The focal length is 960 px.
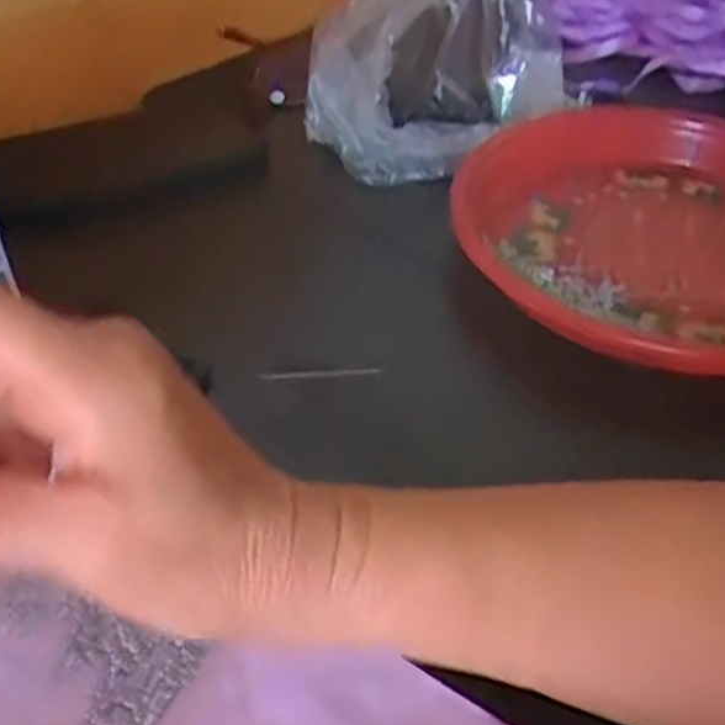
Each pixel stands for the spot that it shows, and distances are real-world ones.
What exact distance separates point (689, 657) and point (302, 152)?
40.5cm

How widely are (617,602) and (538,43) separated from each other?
404mm

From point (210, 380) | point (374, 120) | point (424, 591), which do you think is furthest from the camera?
point (374, 120)

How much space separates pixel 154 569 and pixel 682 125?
48.8cm

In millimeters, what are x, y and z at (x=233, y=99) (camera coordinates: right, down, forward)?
(-83, -169, 635)

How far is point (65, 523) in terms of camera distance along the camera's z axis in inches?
8.82

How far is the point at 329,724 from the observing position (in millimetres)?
313

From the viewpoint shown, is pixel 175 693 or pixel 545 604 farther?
pixel 175 693

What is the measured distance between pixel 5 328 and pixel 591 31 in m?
0.612

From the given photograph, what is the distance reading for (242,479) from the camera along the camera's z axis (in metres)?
0.256

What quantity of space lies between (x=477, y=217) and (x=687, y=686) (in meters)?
0.281

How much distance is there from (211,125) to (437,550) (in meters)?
0.433

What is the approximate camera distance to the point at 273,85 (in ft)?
2.116

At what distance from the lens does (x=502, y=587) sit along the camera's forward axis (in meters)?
0.273

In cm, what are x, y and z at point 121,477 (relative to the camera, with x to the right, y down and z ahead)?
(-5.7, 2.7, 22.7)

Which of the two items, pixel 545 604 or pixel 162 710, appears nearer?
pixel 545 604

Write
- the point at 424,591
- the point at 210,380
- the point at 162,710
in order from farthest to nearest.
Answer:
1. the point at 210,380
2. the point at 162,710
3. the point at 424,591

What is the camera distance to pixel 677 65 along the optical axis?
0.694 m

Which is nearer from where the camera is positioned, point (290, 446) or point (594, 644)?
point (594, 644)

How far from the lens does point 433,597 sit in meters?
0.272

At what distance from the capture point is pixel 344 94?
21.51 inches

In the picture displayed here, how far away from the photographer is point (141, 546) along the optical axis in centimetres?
22.8

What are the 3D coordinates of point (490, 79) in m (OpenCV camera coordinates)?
(0.077, -0.169, 0.589)
